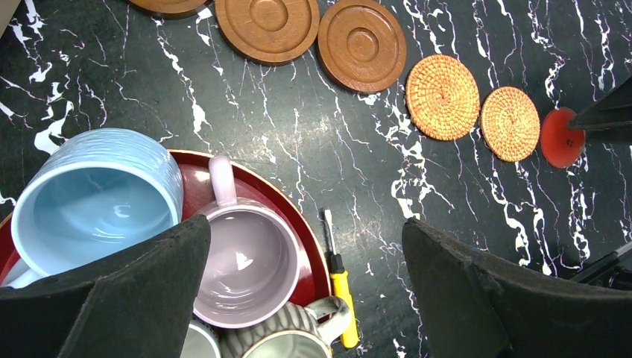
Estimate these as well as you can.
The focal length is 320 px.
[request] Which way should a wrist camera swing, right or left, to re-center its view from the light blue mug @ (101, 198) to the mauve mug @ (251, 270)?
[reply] Right.
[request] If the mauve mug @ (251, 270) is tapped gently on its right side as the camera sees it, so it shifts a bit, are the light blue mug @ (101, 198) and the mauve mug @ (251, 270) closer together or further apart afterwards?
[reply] Closer together.
